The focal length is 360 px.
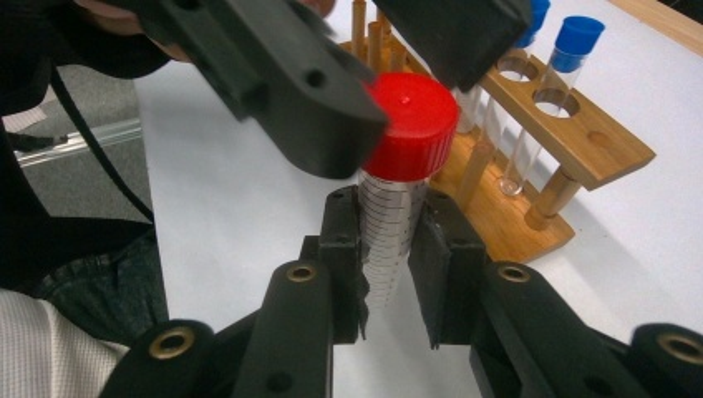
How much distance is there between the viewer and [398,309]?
0.672 feet

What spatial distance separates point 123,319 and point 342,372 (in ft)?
0.575

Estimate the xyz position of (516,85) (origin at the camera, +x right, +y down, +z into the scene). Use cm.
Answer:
(8.6, -5.9, 18.6)

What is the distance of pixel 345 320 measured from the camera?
7.9 cm

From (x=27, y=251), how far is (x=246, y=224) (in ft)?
0.603

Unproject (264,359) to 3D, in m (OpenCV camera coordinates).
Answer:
(-0.012, 0.022, 0.050)

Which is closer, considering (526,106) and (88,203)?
(526,106)

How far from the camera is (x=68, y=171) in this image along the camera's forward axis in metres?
1.093

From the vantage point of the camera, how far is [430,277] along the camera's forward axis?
8.4cm

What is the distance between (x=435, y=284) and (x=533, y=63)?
16.9 cm

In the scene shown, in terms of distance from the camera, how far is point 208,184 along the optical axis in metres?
0.255

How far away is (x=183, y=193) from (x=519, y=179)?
0.734 feet

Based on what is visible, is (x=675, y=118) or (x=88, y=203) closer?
(x=675, y=118)

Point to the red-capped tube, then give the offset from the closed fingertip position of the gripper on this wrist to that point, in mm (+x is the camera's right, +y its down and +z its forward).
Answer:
(398, 199), offset (2, -6, -33)

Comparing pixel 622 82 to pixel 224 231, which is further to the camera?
pixel 622 82

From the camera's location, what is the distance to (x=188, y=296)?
20.9cm

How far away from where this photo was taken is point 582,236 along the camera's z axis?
23.2 centimetres

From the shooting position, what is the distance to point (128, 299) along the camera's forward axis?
0.270 m
